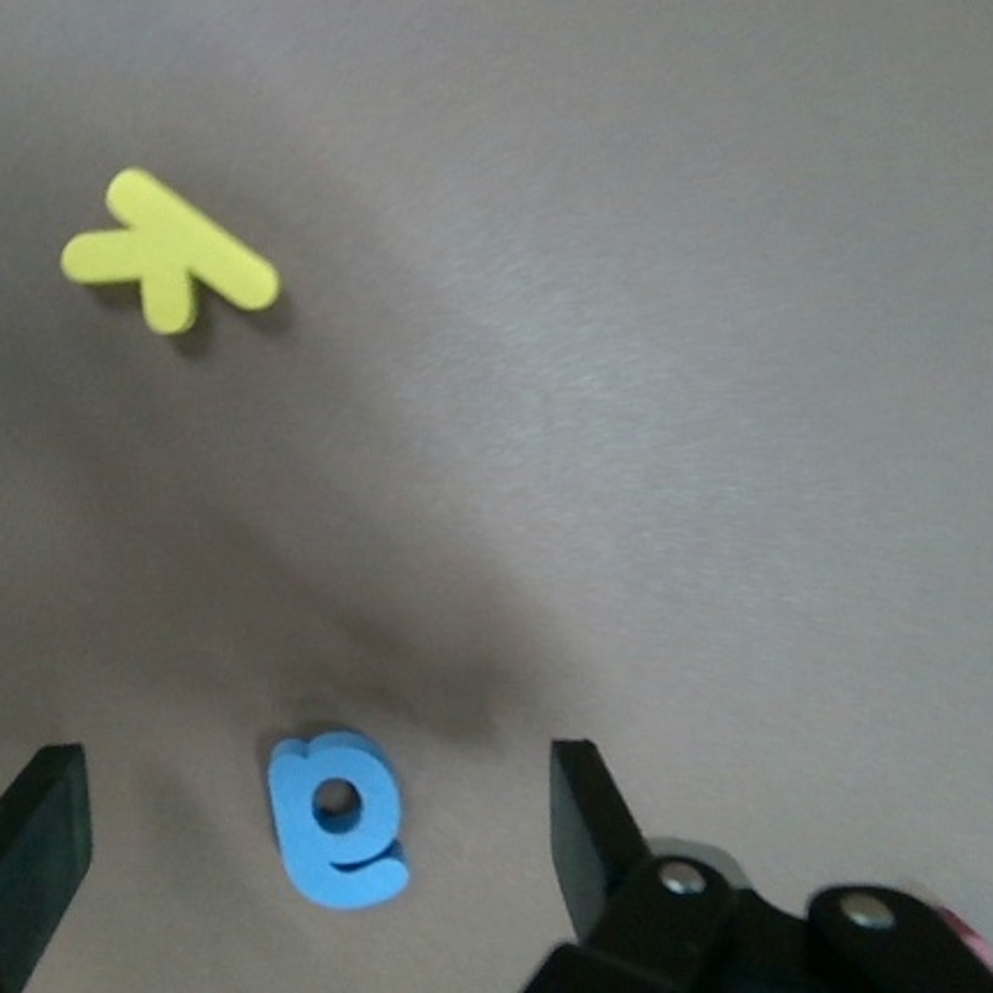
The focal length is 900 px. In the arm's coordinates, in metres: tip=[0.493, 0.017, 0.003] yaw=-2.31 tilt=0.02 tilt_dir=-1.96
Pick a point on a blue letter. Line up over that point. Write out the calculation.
Blue letter: at (336, 816)
Where the gripper would land: (320, 760)
Gap right in the image ≈ 0.002 m
Gap up in the image ≈ -0.014 m
Image right, in the arm's axes = (cos(yaw), sin(yaw)) = (cos(-2.31), sin(-2.31)) = (-0.674, -0.739)
Image up, in the arm's axes = (-sin(yaw), cos(yaw)) = (0.739, -0.674)
Move = gap right × image right + gap up × image up = 0.002 × (-0.674, -0.739) + (-0.014) × (0.739, -0.674) = (-0.012, 0.008) m
Target = tip + move = (0.493, 0.017) + (-0.012, 0.008) = (0.481, 0.025) m
Distance to move = √((-0.012)² + 0.008²) = 0.014 m
Lined up to begin with (within 0.02 m)? 0.014 < 0.02, so yes
